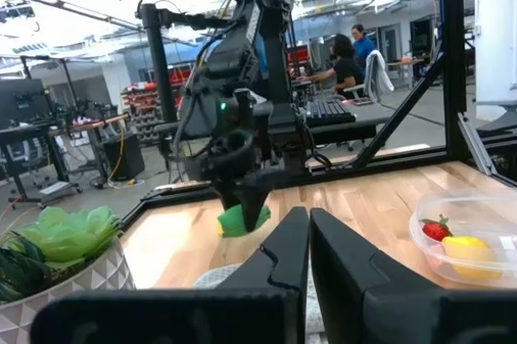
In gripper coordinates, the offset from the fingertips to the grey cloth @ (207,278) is 97 mm to the left, 215 mm down and 236 mm forward.
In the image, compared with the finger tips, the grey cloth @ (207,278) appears lower.
